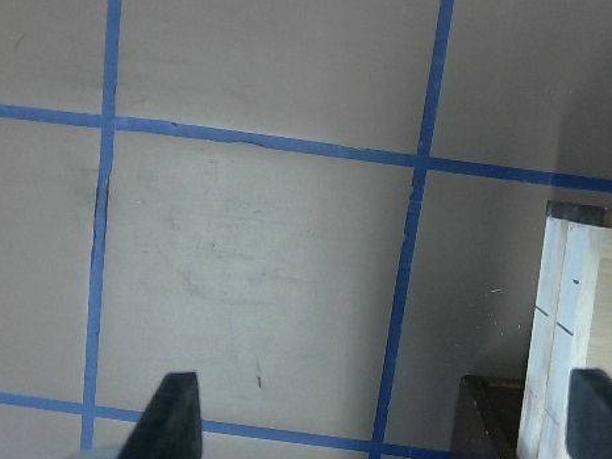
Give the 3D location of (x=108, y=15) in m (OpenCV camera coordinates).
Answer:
(-0.144, -0.157, 0.458)

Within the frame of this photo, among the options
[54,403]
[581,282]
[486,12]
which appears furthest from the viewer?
[54,403]

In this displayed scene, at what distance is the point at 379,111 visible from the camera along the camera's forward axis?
1.492 ft

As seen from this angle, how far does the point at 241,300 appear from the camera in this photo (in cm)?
48.6

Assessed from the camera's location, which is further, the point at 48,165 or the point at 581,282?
the point at 48,165

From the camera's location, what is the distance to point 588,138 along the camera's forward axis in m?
0.447

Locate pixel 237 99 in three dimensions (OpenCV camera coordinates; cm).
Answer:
(-5.1, -9.7, 46.1)

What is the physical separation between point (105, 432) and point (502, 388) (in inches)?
12.61

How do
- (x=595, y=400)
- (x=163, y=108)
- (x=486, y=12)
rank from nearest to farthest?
1. (x=595, y=400)
2. (x=486, y=12)
3. (x=163, y=108)

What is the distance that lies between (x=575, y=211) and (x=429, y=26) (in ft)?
0.651

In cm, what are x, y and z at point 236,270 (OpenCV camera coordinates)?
(-5.4, 3.2, 48.2)

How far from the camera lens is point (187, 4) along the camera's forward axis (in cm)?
45.2

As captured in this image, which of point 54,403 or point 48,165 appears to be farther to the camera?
point 54,403

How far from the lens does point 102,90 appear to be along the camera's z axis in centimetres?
46.7

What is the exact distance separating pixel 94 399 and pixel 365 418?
0.220 metres

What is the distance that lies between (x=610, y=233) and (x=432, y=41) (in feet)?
0.719

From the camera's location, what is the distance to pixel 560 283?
325 mm

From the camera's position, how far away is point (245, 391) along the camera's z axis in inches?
19.64

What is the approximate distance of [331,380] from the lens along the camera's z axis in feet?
1.615

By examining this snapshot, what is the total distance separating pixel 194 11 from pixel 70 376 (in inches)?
11.95

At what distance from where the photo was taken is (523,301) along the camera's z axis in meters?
0.470

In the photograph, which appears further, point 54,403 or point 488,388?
point 54,403

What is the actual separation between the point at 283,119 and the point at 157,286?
0.537ft
